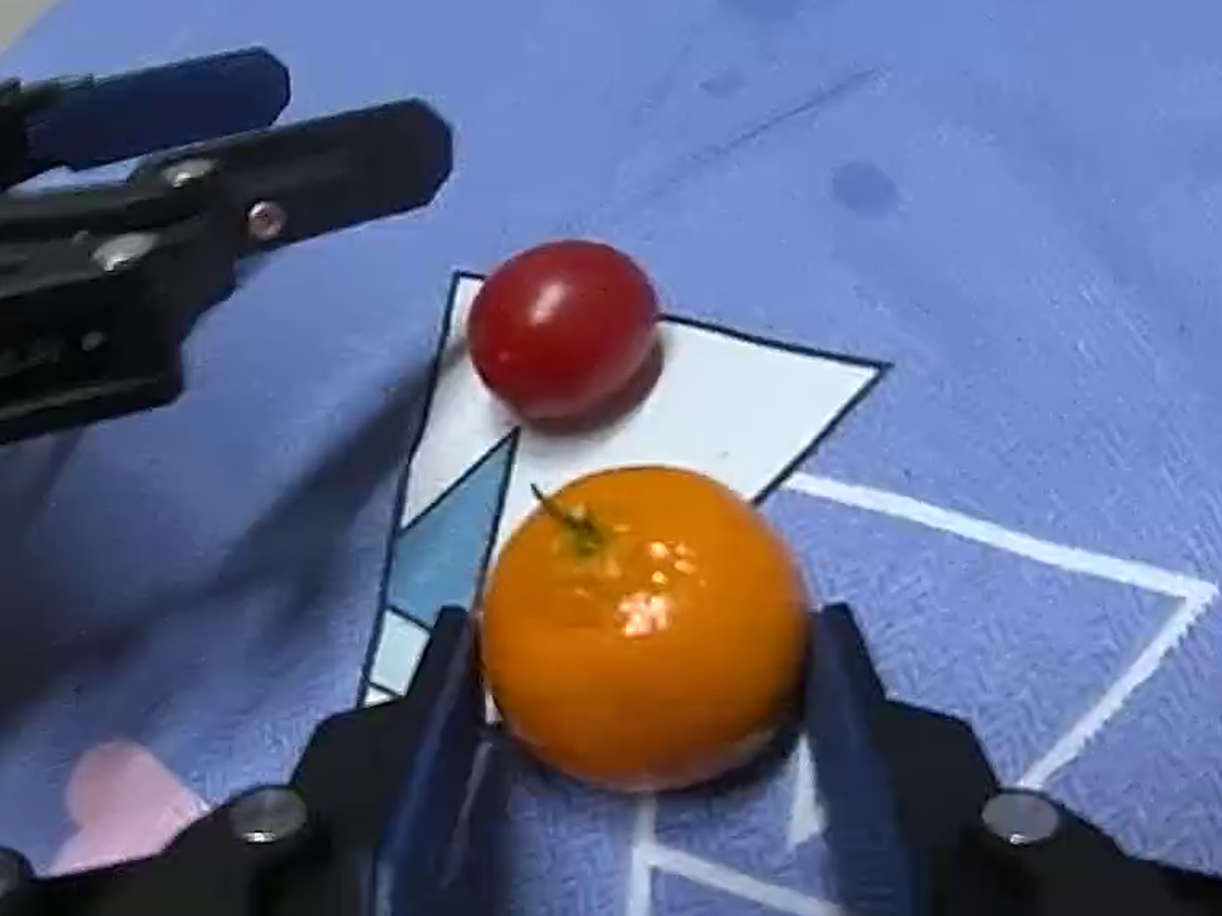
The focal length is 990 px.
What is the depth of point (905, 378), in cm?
15.1
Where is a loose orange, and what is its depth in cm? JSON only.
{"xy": [644, 625], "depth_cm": 10.6}
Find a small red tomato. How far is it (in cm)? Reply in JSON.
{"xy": [564, 329], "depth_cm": 15.2}
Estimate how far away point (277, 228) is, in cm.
13.4
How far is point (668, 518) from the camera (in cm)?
11.4
